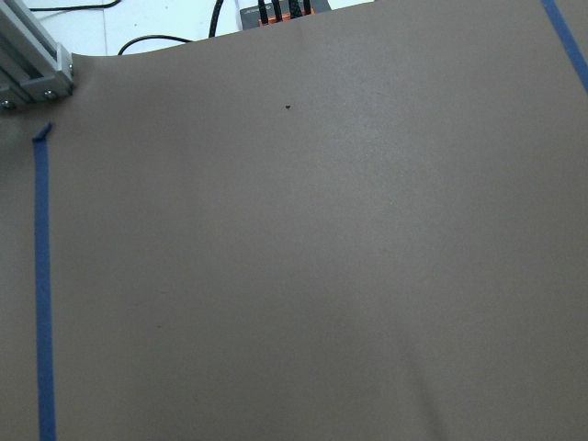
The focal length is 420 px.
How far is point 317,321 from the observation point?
10.35 inches

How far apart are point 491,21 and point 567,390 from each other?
26.7 cm

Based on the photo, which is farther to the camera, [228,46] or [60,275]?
[228,46]

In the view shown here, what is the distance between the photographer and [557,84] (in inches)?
12.12

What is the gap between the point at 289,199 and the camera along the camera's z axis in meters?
0.291

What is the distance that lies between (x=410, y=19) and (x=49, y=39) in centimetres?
27.1

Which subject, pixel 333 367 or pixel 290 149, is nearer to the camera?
pixel 333 367

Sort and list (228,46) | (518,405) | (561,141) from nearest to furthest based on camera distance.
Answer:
1. (518,405)
2. (561,141)
3. (228,46)

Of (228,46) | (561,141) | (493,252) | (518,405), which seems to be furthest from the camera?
(228,46)

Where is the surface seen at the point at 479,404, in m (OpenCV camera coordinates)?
(0.105, 0.106, 0.242)

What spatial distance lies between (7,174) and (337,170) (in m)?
0.240

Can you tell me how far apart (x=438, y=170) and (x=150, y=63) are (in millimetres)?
235

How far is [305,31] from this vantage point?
1.107ft

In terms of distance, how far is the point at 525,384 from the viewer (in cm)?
24.4

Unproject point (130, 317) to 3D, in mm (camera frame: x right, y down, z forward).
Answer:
(-105, 63, 270)

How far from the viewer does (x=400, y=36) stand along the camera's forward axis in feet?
1.084

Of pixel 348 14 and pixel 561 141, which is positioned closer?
pixel 561 141

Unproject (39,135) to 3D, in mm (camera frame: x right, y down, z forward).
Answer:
(-192, -63, 318)

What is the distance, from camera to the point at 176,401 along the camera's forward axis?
25.2 centimetres

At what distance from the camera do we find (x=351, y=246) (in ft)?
0.909

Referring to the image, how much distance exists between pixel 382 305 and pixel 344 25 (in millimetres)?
221

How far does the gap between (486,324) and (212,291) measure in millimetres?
170

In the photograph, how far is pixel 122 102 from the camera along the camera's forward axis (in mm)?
325
